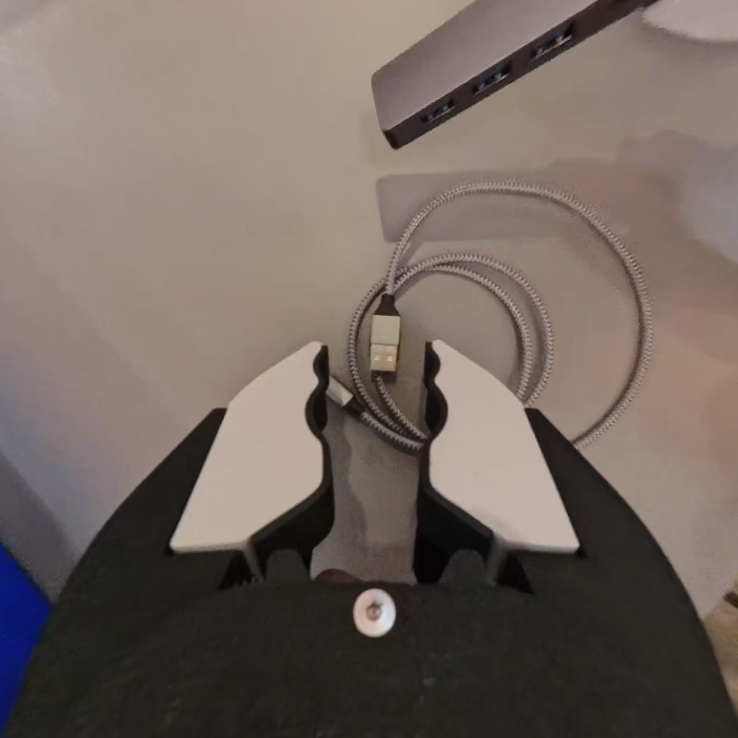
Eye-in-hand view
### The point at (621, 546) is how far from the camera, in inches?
2.3 inches

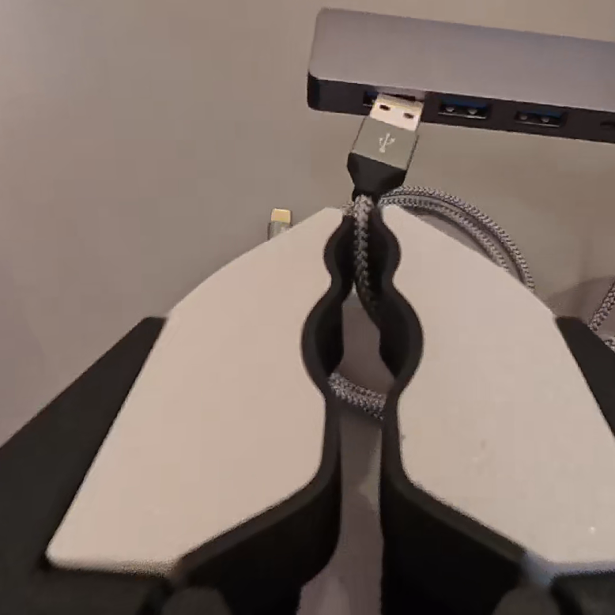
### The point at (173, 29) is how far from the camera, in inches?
11.6 inches

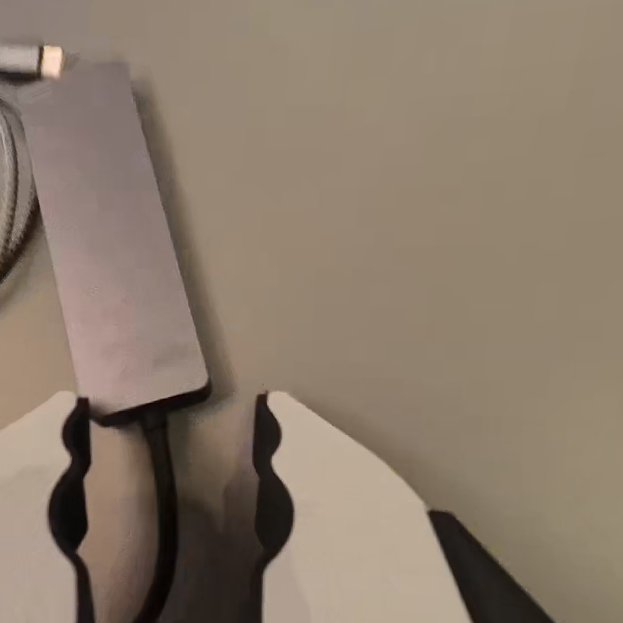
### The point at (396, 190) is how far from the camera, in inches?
6.5 inches

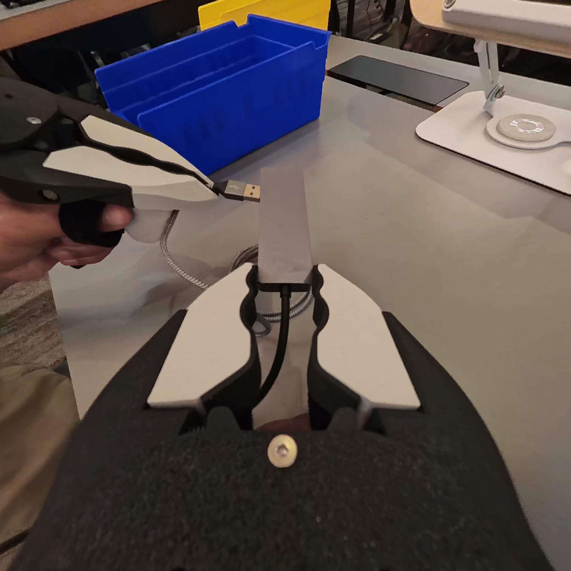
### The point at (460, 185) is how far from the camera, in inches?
11.3 inches

